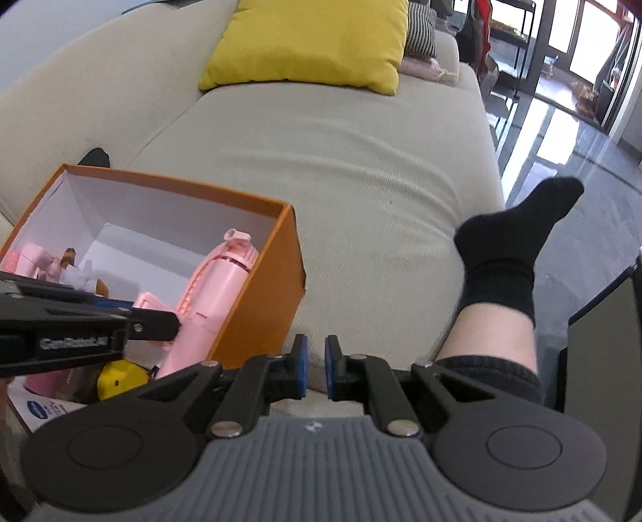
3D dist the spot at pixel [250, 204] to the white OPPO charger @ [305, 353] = not in this picture
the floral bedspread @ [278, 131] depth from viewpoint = no floral bedspread visible
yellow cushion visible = yep
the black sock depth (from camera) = 25.4 cm
